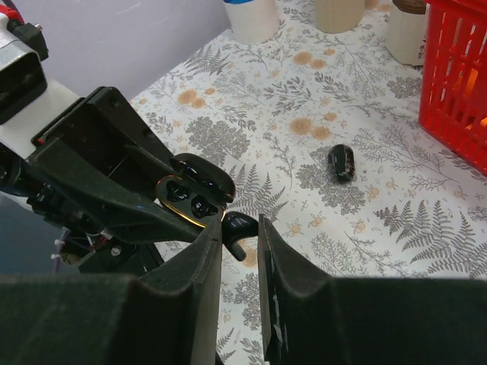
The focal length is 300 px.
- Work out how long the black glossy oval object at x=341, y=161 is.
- 6.2 centimetres
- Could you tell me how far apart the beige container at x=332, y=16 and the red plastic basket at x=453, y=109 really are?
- 35.5 centimetres
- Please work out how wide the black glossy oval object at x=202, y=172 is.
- 1.7 centimetres
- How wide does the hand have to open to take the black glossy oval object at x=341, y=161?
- 3.7 centimetres
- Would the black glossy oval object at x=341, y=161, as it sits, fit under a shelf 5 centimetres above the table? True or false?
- true
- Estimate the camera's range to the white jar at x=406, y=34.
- 50.3 centimetres
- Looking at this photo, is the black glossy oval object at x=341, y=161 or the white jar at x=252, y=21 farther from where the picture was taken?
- the white jar
